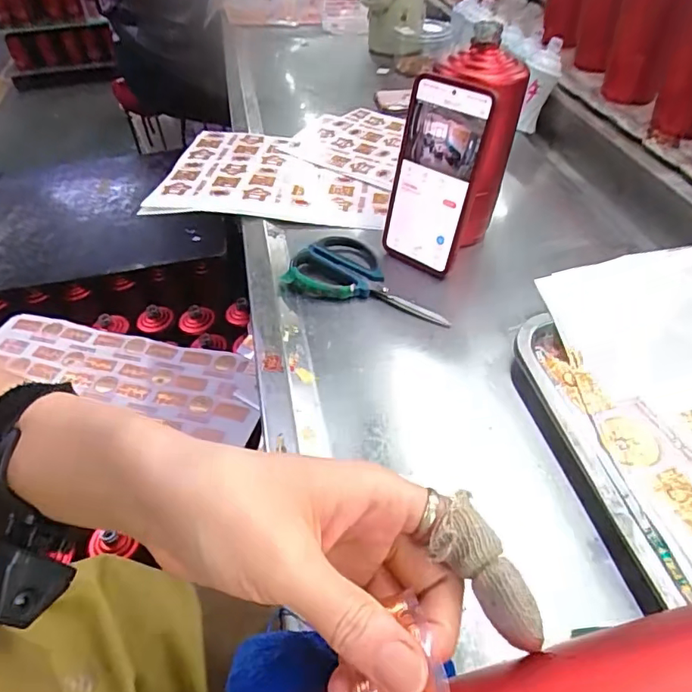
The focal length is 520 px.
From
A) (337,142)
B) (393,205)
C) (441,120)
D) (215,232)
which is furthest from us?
(215,232)

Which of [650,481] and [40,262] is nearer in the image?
[650,481]

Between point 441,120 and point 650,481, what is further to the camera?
point 441,120

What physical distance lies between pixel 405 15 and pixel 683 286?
3.098 feet

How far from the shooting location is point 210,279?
3.970 ft

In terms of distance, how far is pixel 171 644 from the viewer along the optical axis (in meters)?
0.40

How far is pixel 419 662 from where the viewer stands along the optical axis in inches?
6.67

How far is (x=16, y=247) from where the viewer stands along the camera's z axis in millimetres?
1249

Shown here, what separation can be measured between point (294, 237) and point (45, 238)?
97.0cm

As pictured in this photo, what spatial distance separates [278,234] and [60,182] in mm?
1149

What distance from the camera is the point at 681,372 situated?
41.3cm

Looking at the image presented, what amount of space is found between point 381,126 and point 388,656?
767mm

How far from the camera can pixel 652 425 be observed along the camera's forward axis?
38.3 centimetres

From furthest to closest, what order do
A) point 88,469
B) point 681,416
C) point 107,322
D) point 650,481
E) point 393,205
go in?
point 107,322, point 393,205, point 681,416, point 650,481, point 88,469

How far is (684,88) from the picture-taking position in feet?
2.20

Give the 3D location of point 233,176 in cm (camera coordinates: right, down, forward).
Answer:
(-14.0, -21.2, 64.8)

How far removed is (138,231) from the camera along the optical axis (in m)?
1.30

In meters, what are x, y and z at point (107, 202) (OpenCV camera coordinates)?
(-0.627, -0.378, 1.369)

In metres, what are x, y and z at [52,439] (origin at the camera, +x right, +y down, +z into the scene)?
(-0.132, 0.042, 0.234)

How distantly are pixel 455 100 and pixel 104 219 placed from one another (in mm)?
1142

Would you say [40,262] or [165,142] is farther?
[165,142]

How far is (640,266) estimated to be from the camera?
482mm

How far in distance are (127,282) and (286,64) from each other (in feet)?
1.95
